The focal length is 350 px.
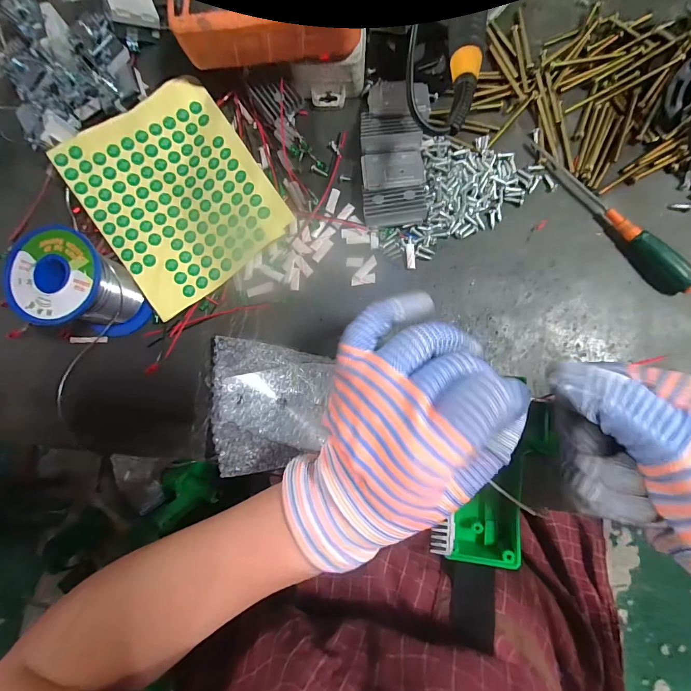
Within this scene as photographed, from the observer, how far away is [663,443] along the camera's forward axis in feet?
0.435

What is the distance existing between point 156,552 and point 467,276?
0.275 meters

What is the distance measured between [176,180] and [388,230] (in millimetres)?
174

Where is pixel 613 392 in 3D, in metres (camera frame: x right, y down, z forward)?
(0.111, 0.019, 0.145)

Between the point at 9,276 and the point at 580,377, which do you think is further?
the point at 9,276

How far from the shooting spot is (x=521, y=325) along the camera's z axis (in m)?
0.257

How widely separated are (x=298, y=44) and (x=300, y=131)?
0.189ft

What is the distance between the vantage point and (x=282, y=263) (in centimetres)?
27.4

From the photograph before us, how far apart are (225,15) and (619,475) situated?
1.147 ft

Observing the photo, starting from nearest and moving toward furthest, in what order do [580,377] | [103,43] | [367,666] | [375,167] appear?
[580,377]
[367,666]
[375,167]
[103,43]

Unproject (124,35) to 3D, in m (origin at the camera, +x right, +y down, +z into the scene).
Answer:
(-0.188, -0.264, 0.298)

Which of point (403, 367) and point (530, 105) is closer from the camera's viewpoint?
point (403, 367)

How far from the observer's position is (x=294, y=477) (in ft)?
0.640

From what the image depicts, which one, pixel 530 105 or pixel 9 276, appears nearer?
pixel 9 276

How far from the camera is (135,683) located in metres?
0.196

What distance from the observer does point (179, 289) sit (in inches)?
10.78

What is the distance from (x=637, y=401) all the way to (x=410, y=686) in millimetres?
194

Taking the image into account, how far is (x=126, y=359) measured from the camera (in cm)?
32.0

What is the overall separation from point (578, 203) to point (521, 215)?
43 millimetres

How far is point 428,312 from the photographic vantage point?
19.9 centimetres

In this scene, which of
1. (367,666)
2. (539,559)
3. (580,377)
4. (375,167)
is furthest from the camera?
(539,559)

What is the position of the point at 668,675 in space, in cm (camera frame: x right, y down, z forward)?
(82.0, 83.7, 88.9)

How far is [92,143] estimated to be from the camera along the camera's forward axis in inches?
10.62
